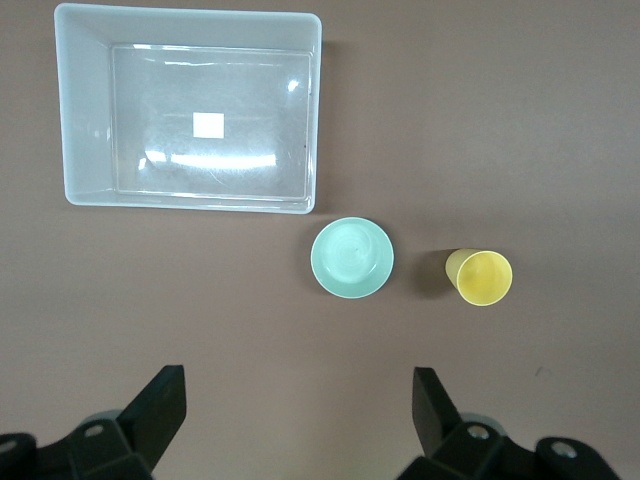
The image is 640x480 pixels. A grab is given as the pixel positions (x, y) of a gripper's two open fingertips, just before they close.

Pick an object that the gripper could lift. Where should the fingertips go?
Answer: [[460, 300], [495, 248]]

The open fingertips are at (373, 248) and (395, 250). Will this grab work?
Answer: Yes

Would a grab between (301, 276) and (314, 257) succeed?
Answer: No

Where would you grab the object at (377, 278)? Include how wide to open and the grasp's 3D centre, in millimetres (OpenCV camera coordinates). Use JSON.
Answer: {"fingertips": [[372, 247], [394, 238]], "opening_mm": 36, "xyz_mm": [92, -2, 595]}

